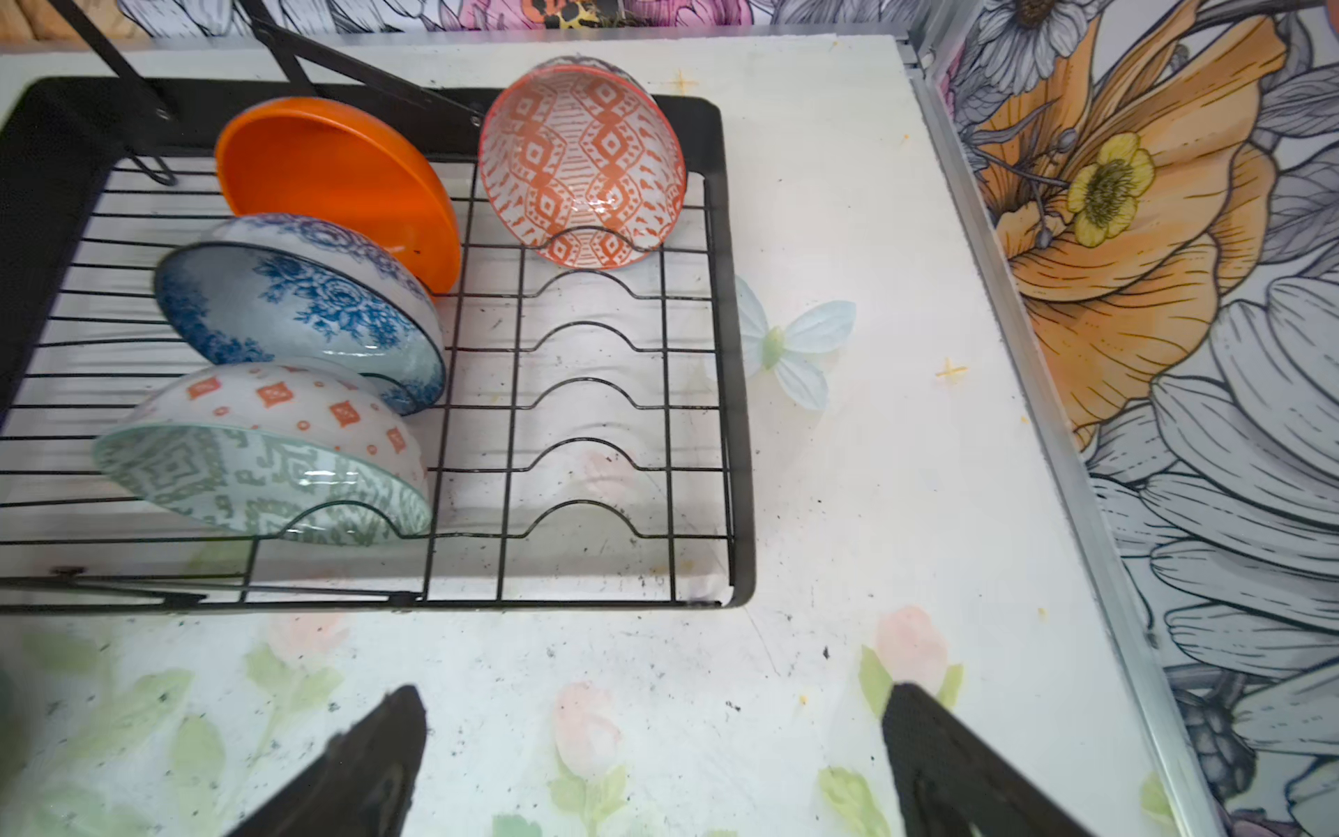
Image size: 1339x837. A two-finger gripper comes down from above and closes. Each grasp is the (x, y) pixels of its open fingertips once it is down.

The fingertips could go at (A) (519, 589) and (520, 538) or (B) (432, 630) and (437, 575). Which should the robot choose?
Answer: B

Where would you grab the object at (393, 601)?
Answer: [[426, 664], [464, 553]]

